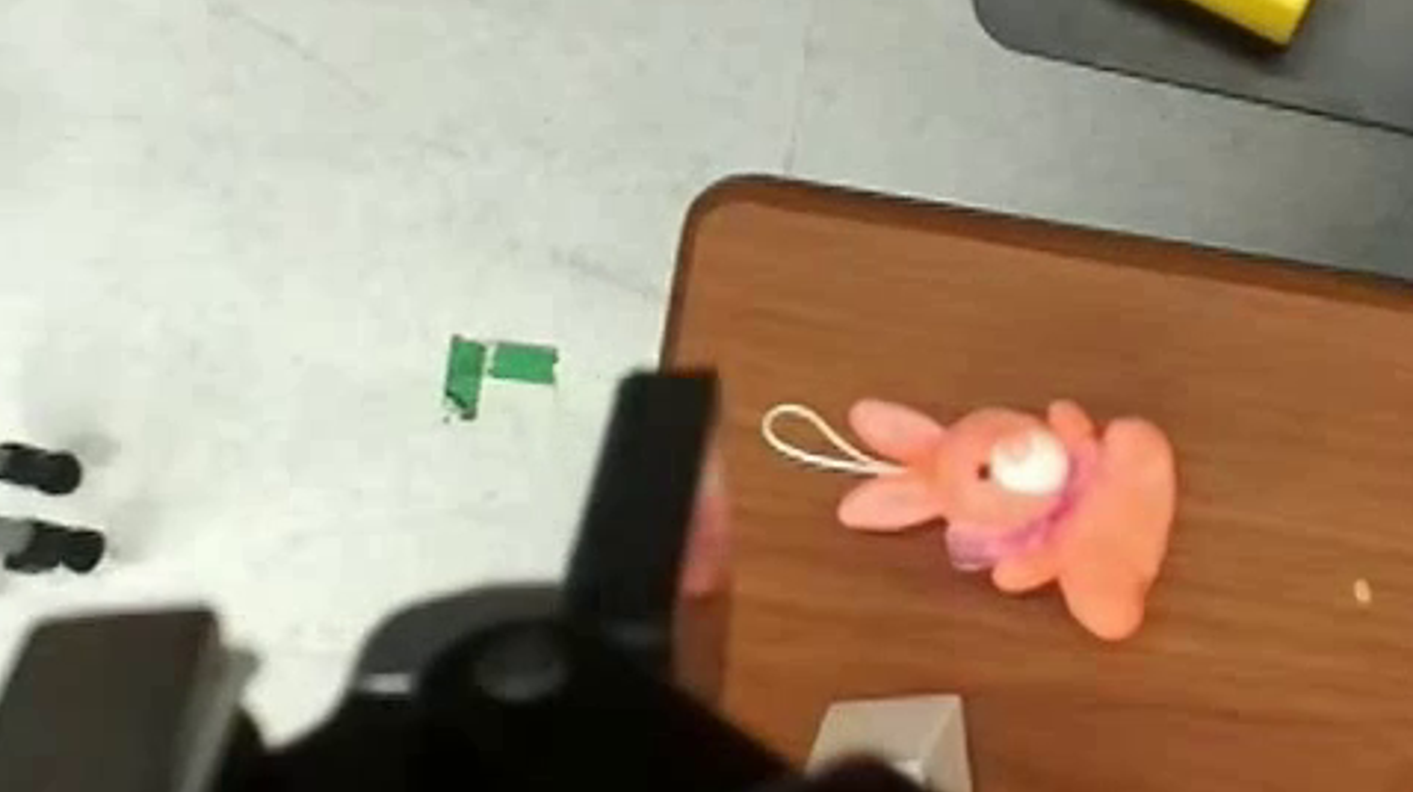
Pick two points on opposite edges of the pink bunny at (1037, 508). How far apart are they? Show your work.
Physical span: about 7.4 cm
Edges: (894, 473), (1167, 541)
Apparent span = sqrt((1167 - 894)^2 + (541 - 473)^2) = 281 px
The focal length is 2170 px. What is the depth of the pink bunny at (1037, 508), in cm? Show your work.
Depth = focal length * physical span / apparent span = 2170 * 7.4 / 281 = 57.1 cm
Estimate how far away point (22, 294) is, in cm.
144.3
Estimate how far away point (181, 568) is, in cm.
141.9
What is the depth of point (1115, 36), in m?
0.612
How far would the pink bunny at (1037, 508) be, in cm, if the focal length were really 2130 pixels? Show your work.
Depth = focal length * physical span / apparent span = 2130 * 7.4 / 281 = 56.1 cm
